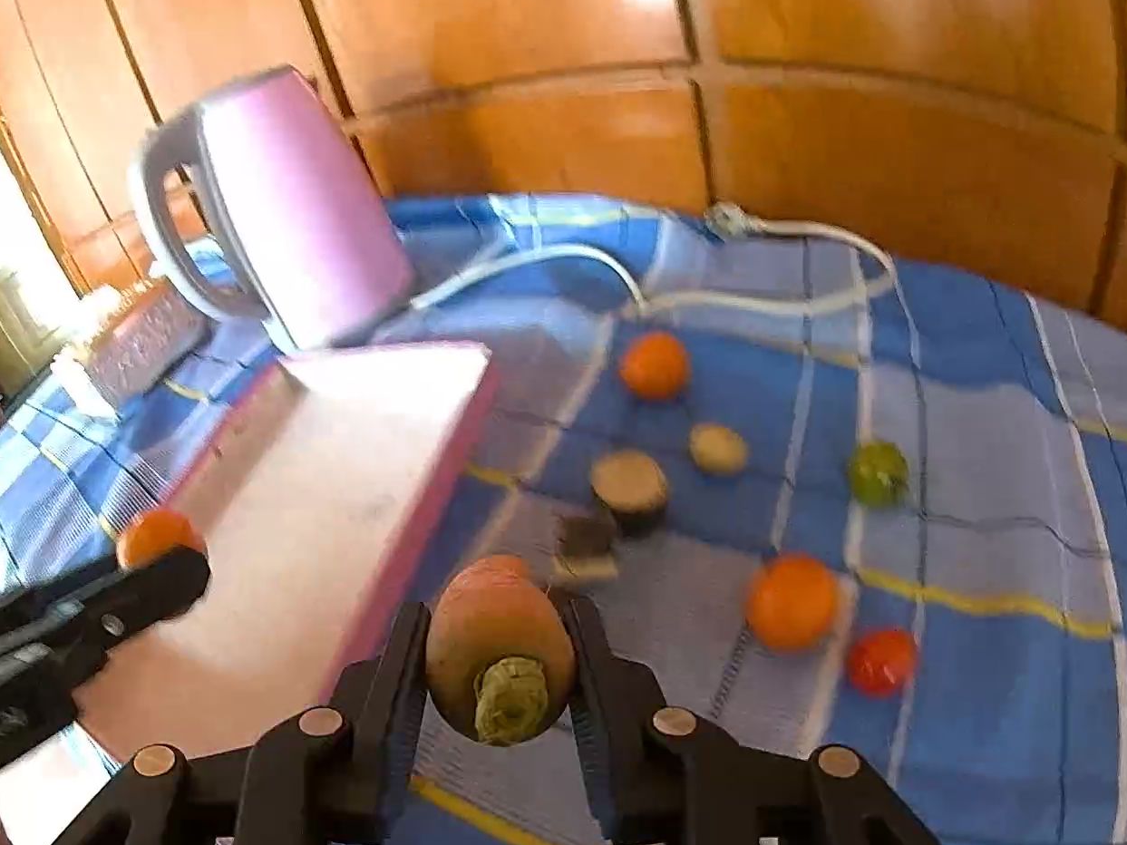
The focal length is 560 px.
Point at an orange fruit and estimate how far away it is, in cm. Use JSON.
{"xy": [791, 602], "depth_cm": 18.5}
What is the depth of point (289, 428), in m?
0.387
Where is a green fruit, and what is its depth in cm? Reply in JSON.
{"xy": [877, 473], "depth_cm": 21.9}
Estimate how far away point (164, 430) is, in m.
0.464
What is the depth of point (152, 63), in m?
0.541
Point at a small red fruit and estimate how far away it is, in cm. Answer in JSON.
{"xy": [881, 661], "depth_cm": 16.3}
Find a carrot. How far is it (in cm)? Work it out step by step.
Position in the image: (503, 650)
Edge pixels: (428, 683), (563, 624)
Size in pixels = √((563 − 428)² + (683 − 624)²) = 147 px
Actual size ≈ 2.8 cm
Distance from the camera = focal length × actual size / size in pixels = 560 × 2.8 / 147 = 10.7 cm
